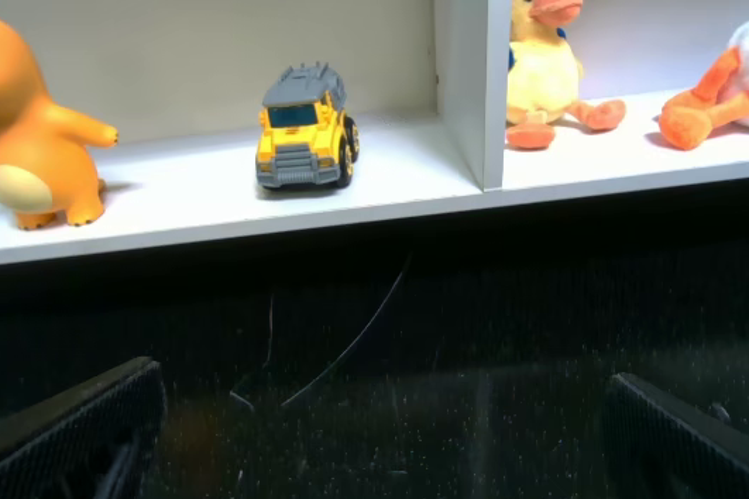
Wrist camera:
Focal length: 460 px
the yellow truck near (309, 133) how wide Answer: approx. 2.9 inches
